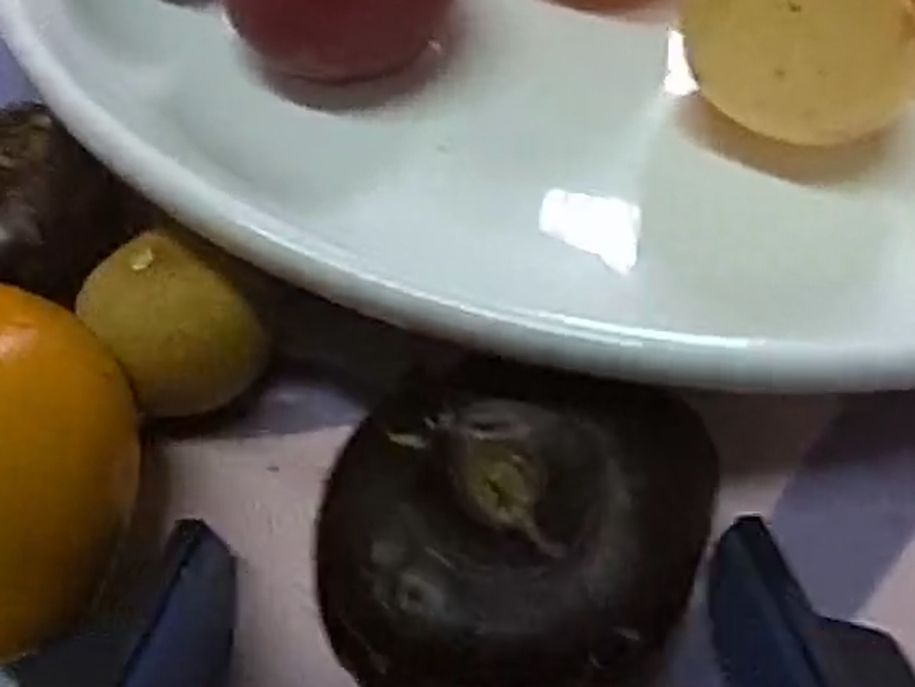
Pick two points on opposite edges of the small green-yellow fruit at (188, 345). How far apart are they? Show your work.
True span ≈ 2.5 cm
Edges: (123, 245), (229, 407)
Apparent span = √((229 - 123)² + (407 - 245)²) = 194 px
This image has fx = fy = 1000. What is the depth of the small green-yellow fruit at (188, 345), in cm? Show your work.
Depth = focal length · true span / apparent span = 1000 · 2.5 / 194 = 12.9 cm
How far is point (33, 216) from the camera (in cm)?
12.3
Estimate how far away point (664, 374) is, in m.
0.104
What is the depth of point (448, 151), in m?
0.155
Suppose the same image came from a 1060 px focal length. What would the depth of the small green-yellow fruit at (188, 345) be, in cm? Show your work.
Depth = focal length · true span / apparent span = 1060 · 2.5 / 194 = 13.7 cm
